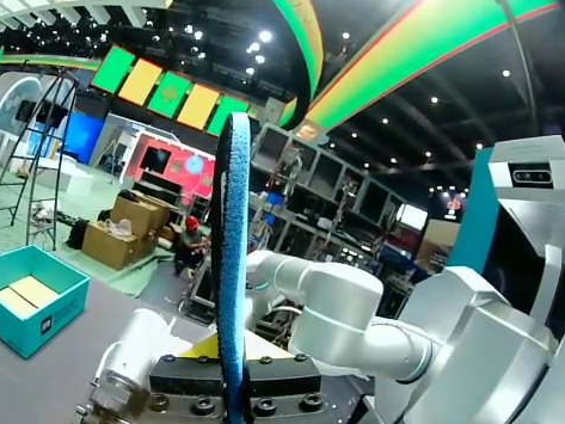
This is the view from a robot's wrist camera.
how far away is point (189, 270) from the camera in this shot
Give it in m. Tell me briefly. The estimated depth of point (189, 270) from the camera is 3.59 metres.
how far away is point (320, 140) from the camera in this shot
Give it in m. Tell me briefly. The estimated depth of point (320, 140) from the camera is 6.80 metres.
how far away is point (323, 62) from the camera in this shot
Give it in m. Tell me briefly. The estimated depth of point (323, 62) from the camera is 4.99 metres.
how far away is point (419, 98) from the camera in this shot
Give it in m. Tell me briefly. The estimated depth of point (419, 98) from the camera is 4.80 metres.
how far away is point (155, 159) from the camera in this shot
Give it in m. Tell me briefly. The estimated depth of point (155, 159) from the camera is 6.27 metres.
how far away is point (370, 200) from the camera in this shot
Give it in m. Tell me briefly. The estimated depth of point (370, 200) from the camera is 2.61 metres.
How far off is point (91, 278) from whoever took this picture, in m? Tell me briefly. The depth of point (91, 278) is 0.86 metres.
I need the actual distance from point (189, 270) to point (155, 159), not the on-screen one. Give it in m. Tell me briefly. distance from point (189, 270) to point (155, 159) is roughly 4.13 metres
